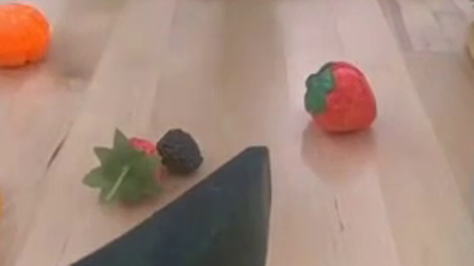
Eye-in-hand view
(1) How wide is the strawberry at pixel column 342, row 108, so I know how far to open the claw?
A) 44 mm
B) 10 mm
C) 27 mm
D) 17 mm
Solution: A
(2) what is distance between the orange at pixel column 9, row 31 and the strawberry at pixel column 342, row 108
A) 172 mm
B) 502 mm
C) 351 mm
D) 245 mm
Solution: D
